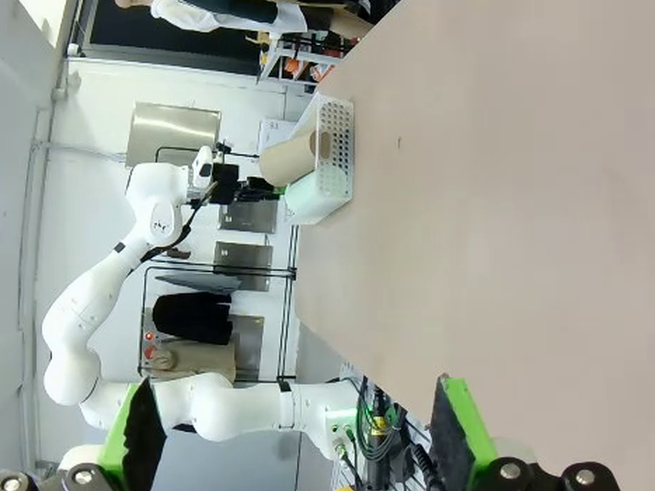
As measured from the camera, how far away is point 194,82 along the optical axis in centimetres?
413.8

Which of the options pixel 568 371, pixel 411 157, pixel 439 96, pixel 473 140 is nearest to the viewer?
pixel 568 371

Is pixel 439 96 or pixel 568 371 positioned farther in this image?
pixel 439 96

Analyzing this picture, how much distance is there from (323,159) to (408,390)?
0.440 metres

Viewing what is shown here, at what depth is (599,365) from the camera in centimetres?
33.2

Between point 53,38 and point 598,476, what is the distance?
431.1 cm

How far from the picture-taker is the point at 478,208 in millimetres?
514

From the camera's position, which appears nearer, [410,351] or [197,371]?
[410,351]

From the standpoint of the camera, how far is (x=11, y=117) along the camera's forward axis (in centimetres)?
304.2

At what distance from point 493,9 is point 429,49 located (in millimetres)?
153

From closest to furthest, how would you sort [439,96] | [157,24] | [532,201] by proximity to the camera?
[532,201] → [439,96] → [157,24]

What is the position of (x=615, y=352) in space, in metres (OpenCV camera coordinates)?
(0.206, 0.077, 0.320)

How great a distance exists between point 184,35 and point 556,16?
4.263m

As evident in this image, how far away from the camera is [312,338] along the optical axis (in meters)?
3.994

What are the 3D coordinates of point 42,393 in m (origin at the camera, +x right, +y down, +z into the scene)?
(-2.449, 1.306, 3.811)

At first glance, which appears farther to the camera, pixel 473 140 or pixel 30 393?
pixel 30 393

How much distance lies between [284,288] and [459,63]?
381.2 centimetres

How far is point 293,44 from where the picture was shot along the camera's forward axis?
3.064 metres

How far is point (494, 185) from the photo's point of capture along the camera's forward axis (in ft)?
1.597

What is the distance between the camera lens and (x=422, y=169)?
644mm

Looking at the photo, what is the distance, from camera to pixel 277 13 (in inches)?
86.27

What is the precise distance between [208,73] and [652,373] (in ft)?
14.359

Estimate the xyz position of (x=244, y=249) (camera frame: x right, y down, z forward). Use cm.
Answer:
(-68.4, 3.0, 417.7)
